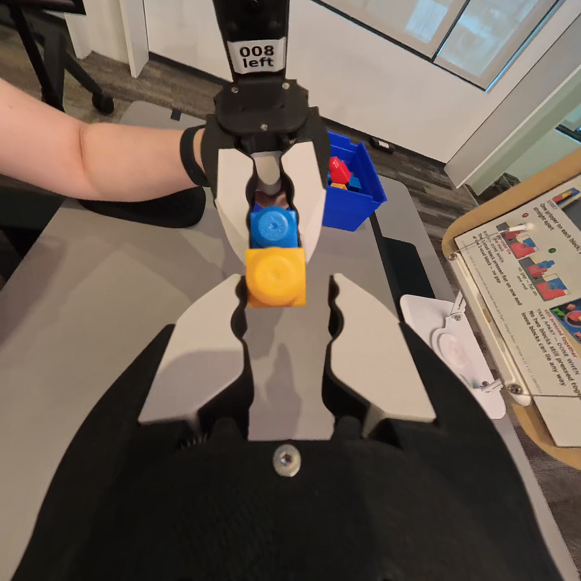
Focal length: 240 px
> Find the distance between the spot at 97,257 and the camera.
Approximately 342 mm.
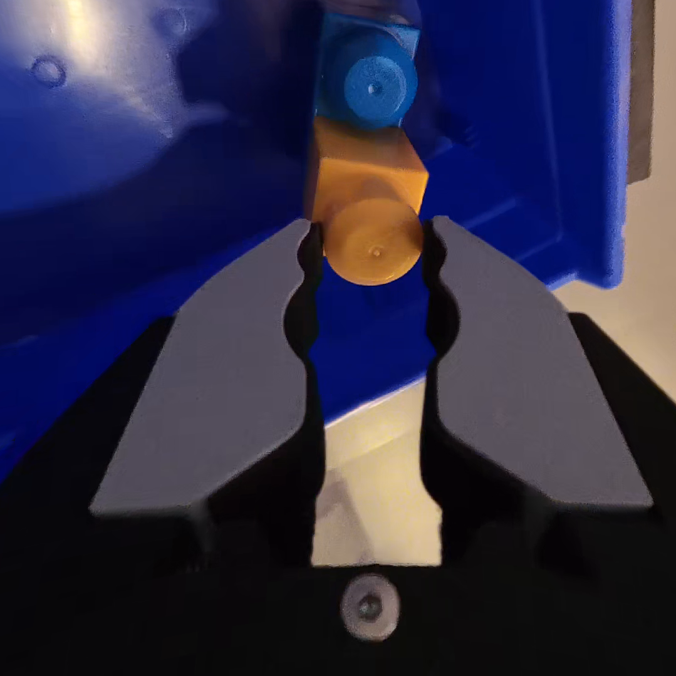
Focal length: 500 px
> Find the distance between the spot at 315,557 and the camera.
Approximately 491 mm.
